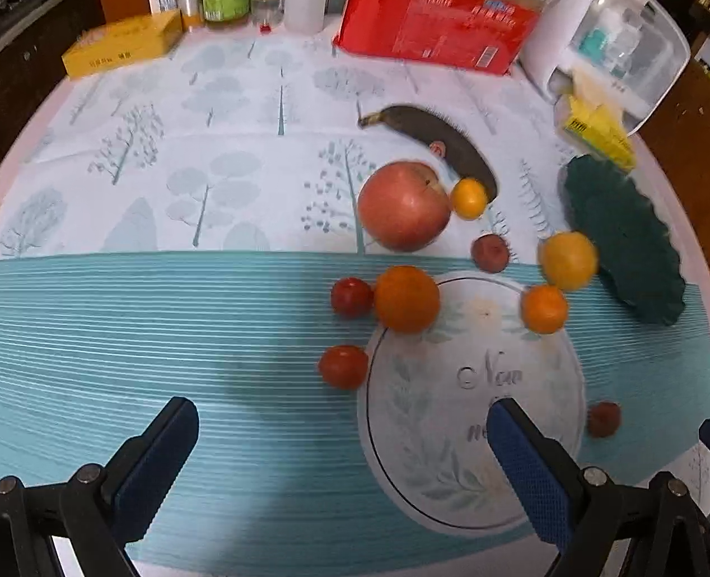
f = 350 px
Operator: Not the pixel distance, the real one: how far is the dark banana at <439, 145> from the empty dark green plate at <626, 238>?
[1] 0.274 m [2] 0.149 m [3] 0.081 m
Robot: 1
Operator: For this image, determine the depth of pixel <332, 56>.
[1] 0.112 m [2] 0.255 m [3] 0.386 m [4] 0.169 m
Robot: 3
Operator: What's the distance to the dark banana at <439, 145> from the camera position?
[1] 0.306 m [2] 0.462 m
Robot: 1
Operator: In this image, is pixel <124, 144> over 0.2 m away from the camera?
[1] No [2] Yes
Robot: 2
